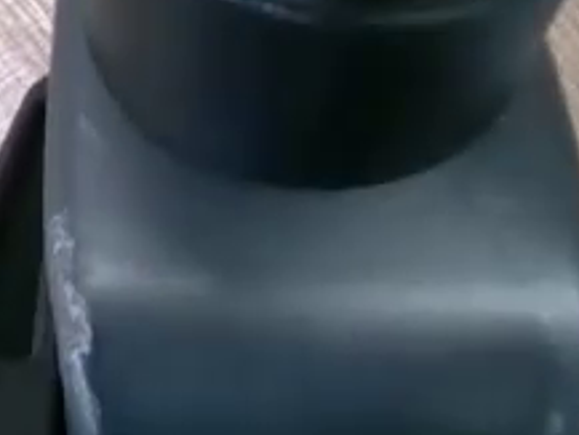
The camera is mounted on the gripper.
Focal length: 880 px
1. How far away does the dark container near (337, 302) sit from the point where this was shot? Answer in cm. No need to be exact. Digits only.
7
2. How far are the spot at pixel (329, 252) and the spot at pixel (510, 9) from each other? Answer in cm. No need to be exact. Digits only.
2
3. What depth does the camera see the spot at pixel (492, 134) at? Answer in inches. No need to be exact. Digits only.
3
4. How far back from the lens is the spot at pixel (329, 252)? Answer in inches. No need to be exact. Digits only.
3
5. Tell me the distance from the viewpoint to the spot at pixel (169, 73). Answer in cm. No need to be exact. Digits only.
6
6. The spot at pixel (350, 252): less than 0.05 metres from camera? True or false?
false
